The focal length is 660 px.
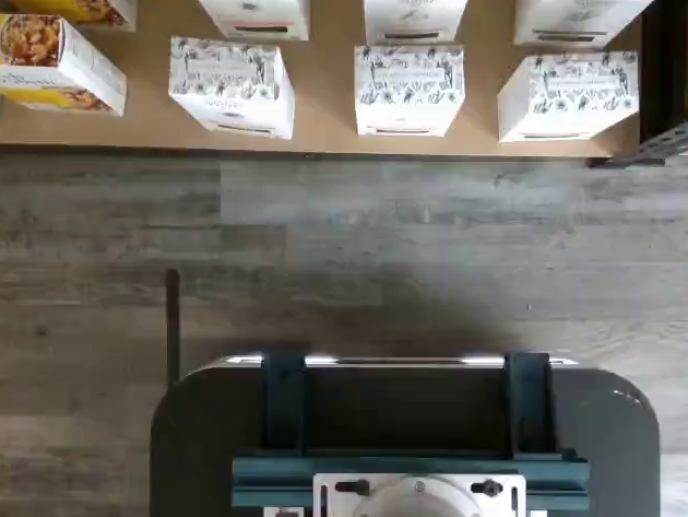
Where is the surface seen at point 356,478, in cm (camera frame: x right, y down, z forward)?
(1.1, 18.9, 56.6)

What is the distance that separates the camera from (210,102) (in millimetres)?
766

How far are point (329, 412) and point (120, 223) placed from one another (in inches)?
20.61

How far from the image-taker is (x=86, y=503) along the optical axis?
990mm

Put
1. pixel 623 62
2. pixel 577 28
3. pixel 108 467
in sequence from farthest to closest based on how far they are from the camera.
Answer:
pixel 108 467
pixel 577 28
pixel 623 62

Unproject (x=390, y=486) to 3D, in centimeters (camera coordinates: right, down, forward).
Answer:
(3.9, 19.2, 55.2)

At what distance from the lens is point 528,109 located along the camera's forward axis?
73.8cm

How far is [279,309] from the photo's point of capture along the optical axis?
3.231ft

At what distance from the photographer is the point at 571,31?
0.84 metres

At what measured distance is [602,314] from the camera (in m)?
0.97

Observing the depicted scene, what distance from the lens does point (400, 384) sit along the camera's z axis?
633mm

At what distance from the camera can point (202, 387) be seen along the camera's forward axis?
0.65 metres

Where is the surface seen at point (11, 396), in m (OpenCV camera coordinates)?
(-0.499, 0.207, 0.999)

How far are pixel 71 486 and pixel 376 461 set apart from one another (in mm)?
629

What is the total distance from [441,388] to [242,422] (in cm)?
19.7

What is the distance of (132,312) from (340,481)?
541 millimetres

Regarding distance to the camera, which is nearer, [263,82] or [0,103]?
[263,82]

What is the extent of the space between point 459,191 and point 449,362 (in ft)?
1.25

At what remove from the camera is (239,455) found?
601mm

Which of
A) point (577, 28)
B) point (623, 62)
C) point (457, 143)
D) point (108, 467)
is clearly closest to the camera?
point (623, 62)

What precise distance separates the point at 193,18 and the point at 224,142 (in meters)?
0.18

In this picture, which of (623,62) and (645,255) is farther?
(645,255)
